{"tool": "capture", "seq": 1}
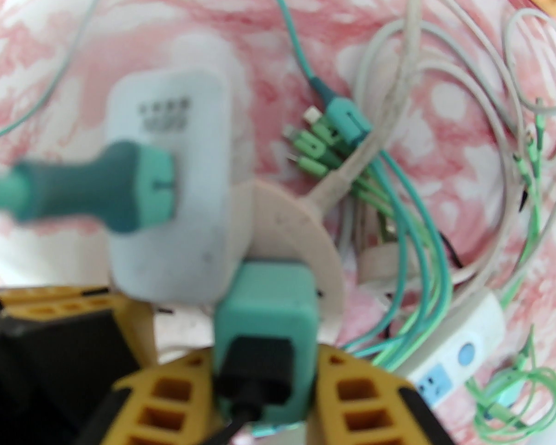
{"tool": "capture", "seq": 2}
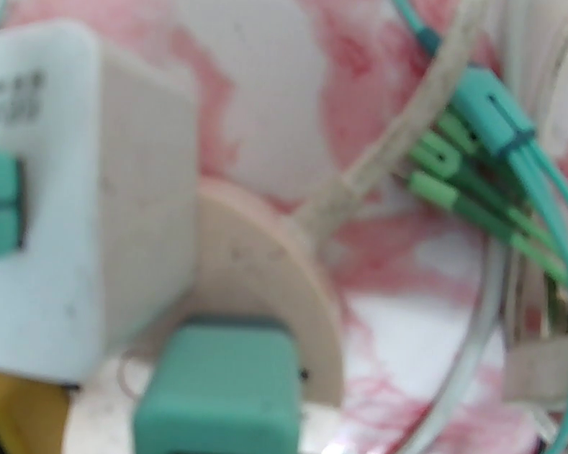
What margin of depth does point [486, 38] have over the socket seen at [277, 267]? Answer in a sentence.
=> Subtracting the depth of the socket seen at [277, 267] from that of point [486, 38] gives 0.021 m.
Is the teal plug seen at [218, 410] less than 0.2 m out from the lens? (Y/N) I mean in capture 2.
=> Y.
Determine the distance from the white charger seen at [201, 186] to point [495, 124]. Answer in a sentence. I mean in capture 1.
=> The distance separating the white charger seen at [201, 186] and point [495, 124] is roughly 0.194 m.
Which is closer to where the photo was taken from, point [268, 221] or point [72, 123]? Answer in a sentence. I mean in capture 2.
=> Point [268, 221] and point [72, 123] differ in depth, and the closer of them is point [72, 123].
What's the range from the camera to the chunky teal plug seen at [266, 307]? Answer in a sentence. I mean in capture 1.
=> The chunky teal plug seen at [266, 307] lies at roughly 0.068 m from the camera.
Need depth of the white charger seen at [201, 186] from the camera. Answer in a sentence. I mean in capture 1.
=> Seen from the camera, the white charger seen at [201, 186] lies at a depth of 0.070 m.
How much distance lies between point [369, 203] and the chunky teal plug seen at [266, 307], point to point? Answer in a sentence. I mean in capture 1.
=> Measured in 3D, the distance from point [369, 203] to the chunky teal plug seen at [266, 307] is 0.094 m.
